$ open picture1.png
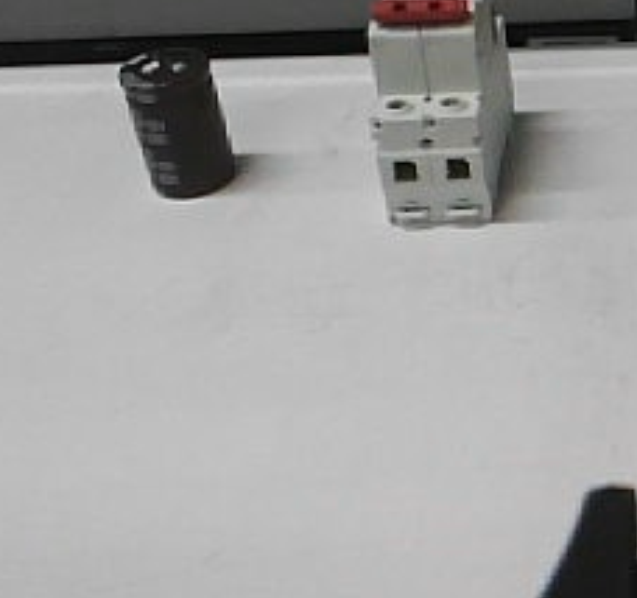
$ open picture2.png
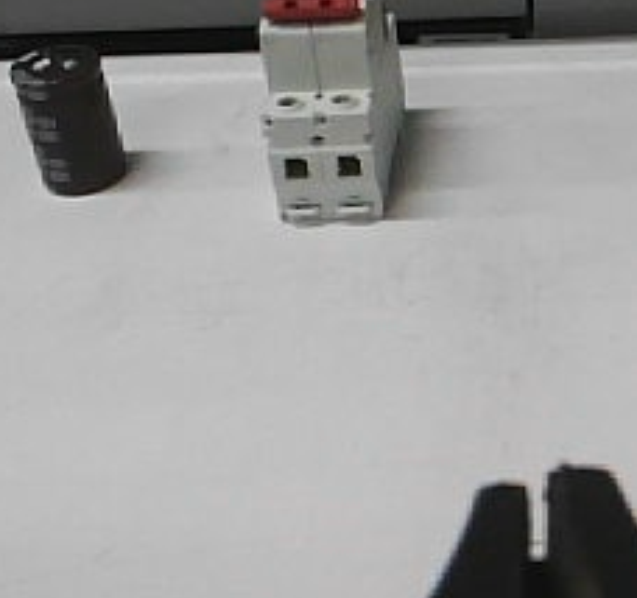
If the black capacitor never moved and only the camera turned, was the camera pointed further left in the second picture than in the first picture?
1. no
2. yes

1.

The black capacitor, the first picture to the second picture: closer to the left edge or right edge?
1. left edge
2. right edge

1.

